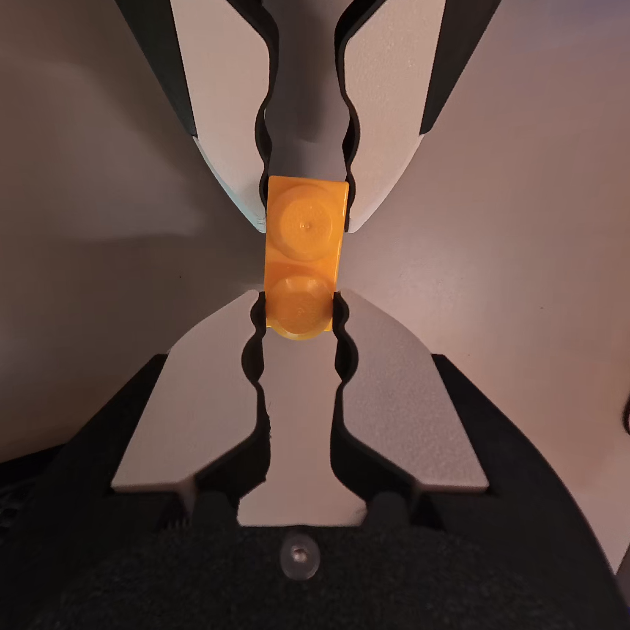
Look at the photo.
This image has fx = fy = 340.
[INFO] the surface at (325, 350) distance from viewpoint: 0.229 metres
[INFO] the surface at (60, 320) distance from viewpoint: 0.198 metres
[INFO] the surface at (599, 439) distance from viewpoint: 0.283 metres
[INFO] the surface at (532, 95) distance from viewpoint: 0.206 metres
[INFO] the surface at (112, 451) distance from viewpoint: 0.066 metres
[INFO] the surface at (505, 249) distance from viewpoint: 0.229 metres
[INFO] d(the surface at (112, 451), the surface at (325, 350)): 0.169 metres
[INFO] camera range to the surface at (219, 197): 0.194 metres
